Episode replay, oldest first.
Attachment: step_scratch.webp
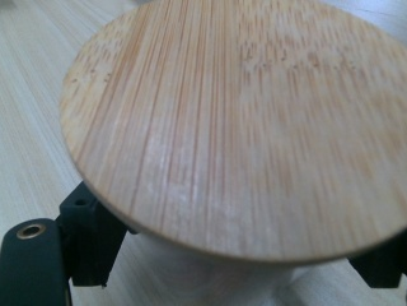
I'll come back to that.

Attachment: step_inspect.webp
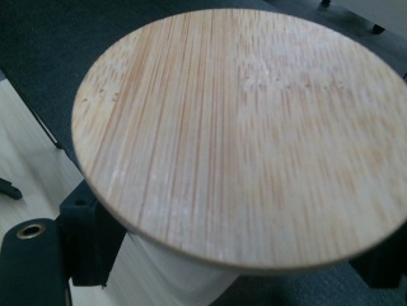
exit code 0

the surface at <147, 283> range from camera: 0.31 m
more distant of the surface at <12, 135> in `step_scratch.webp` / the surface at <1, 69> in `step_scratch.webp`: The surface at <1, 69> in `step_scratch.webp`
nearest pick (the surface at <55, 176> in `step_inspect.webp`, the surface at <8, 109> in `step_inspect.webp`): The surface at <55, 176> in `step_inspect.webp`
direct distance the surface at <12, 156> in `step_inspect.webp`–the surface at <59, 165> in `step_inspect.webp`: 0.07 m
